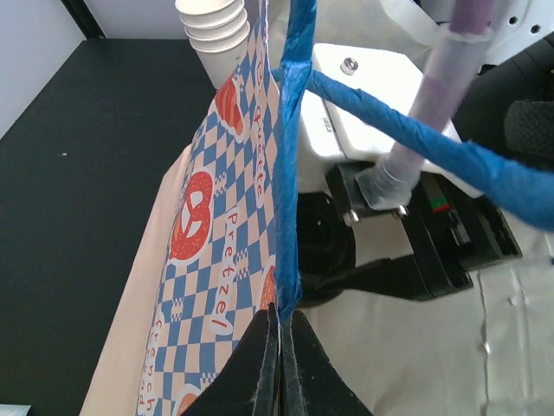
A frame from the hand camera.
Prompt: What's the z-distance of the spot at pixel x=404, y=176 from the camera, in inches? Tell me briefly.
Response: The range from the camera to the spot at pixel x=404, y=176 is 4 inches.

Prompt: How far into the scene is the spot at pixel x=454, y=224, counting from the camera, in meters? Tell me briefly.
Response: From where the picture was taken, the spot at pixel x=454, y=224 is about 0.14 meters away.

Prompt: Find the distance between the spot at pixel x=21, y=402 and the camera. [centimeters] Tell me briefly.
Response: Relative to the camera, the spot at pixel x=21, y=402 sits at a depth of 36 centimeters.

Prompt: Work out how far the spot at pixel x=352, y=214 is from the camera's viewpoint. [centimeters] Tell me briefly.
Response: The spot at pixel x=352, y=214 sits 10 centimeters from the camera.

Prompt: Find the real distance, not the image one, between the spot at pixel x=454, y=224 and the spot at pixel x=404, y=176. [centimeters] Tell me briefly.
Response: Straight-line distance, the spot at pixel x=454, y=224 to the spot at pixel x=404, y=176: 6 centimeters.

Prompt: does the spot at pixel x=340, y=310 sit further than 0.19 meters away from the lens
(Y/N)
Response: Y

